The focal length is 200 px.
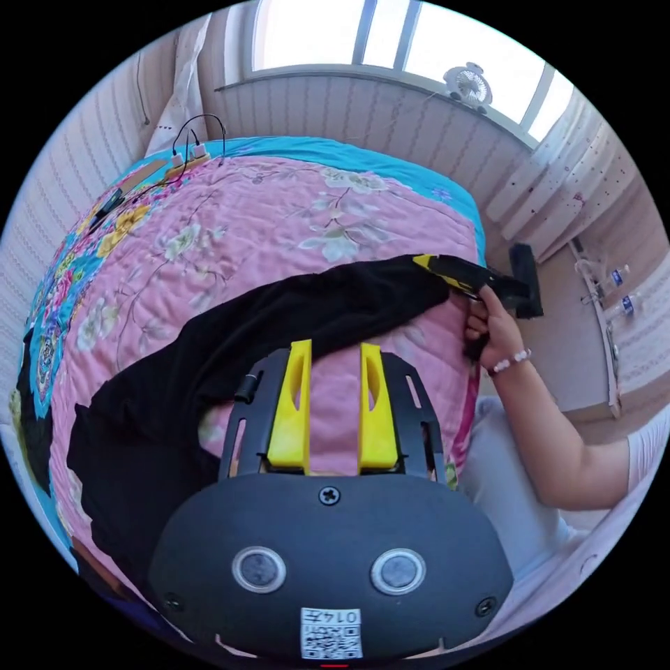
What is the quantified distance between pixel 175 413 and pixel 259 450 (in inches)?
10.10

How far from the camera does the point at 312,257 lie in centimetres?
34.3

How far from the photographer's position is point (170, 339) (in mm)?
270

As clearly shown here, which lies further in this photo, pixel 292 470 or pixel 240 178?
pixel 240 178

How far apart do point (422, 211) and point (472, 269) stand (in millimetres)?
285

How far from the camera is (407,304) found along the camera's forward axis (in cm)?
31.5

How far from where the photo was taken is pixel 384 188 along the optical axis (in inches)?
17.96

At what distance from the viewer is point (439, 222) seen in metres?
0.42

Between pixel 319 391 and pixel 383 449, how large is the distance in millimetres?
188

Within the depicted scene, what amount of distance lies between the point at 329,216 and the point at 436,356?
37.4 cm

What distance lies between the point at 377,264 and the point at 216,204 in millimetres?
456

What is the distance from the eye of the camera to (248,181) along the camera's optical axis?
423mm

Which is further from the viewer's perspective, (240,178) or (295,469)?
(240,178)

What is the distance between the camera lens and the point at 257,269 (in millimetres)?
324

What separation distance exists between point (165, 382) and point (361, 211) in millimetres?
524

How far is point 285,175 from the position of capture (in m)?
0.45

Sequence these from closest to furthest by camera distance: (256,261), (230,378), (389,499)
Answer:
1. (389,499)
2. (230,378)
3. (256,261)

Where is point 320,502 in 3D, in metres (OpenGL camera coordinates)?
(-0.005, -0.045, -0.044)

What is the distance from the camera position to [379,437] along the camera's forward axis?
0.227 ft

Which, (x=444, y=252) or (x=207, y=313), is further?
(x=444, y=252)

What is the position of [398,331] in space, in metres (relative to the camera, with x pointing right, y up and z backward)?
(0.095, 0.017, -0.309)

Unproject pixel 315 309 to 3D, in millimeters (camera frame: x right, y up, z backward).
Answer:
(-37, 49, -291)

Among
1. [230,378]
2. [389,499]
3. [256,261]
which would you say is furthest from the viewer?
[256,261]
